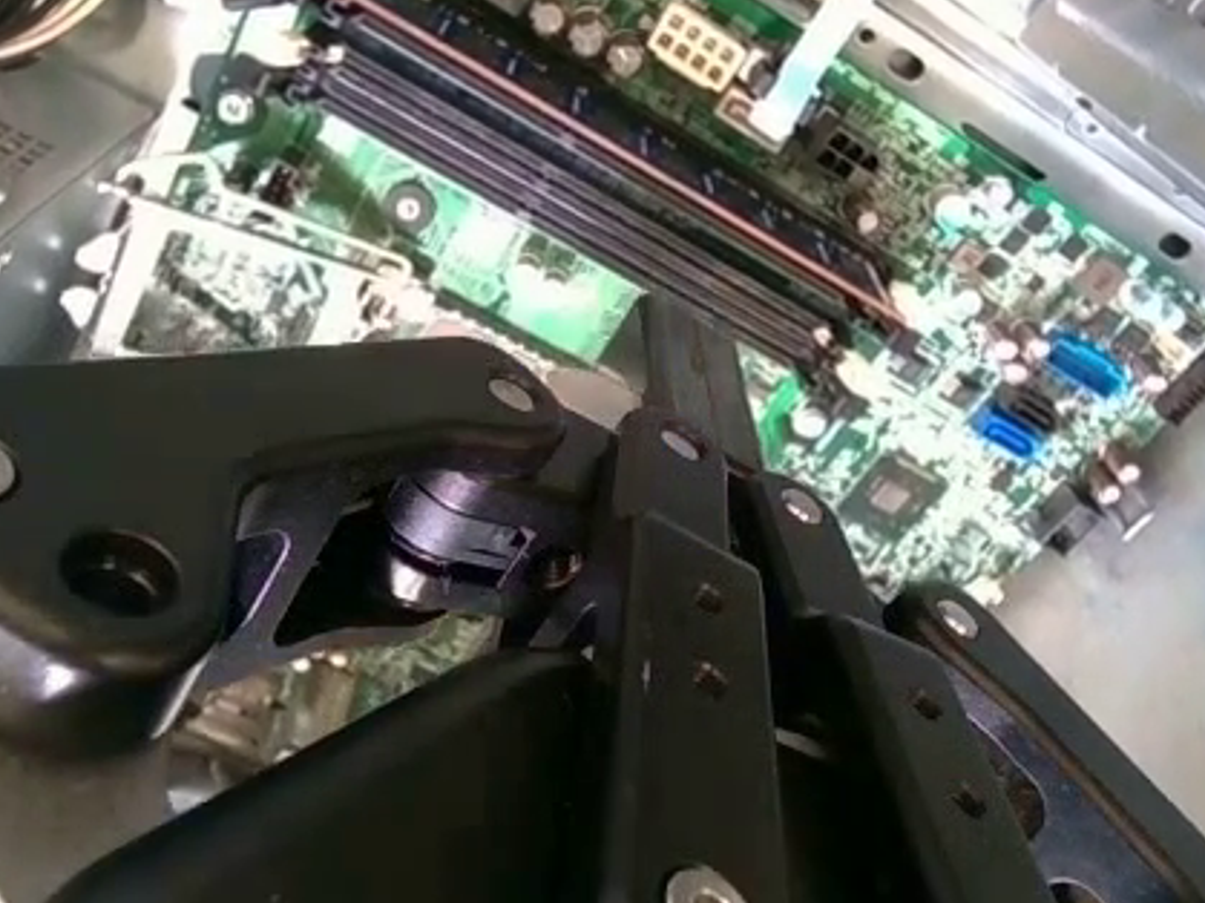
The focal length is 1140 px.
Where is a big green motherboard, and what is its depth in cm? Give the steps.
Location: (553, 194)
Opposite edges: (235, 43), (1137, 463)
Size in pixels = sqrt((1137 - 235)**2 + (463 - 43)**2) = 995 px
Real size ~ 24.0 cm
Distance = focal length * real size / size in pixels = 1140 * 24.0 / 995 = 27.5 cm
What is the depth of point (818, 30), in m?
0.23
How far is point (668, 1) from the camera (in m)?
0.24
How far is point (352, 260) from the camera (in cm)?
26.5
